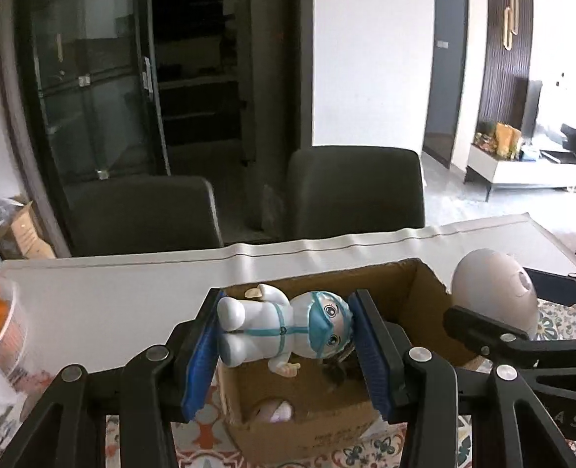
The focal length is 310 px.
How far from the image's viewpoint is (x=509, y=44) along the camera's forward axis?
1.730m

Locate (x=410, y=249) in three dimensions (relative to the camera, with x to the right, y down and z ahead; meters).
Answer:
(0.253, 0.034, 0.595)

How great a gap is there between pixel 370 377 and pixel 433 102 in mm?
3970

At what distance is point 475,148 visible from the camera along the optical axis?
230.6 cm

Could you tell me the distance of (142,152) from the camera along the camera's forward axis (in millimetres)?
1396

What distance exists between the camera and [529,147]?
2153mm

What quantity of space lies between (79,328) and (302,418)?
0.435 metres

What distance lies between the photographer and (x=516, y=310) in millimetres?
130

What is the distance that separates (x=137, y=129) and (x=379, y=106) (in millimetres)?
1197

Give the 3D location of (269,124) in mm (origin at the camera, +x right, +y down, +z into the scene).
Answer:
(-95, -568, 1518)

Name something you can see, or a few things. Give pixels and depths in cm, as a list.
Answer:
- open cardboard box (419, 294): 34.1 cm

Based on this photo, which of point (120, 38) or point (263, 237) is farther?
point (263, 237)

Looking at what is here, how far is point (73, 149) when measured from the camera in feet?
4.249

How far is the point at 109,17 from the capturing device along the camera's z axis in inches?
37.65

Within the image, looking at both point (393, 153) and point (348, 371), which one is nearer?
point (348, 371)

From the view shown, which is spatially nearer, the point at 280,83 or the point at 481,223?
the point at 481,223

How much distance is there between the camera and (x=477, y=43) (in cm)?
193.8

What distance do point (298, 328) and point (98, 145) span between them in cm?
164.9
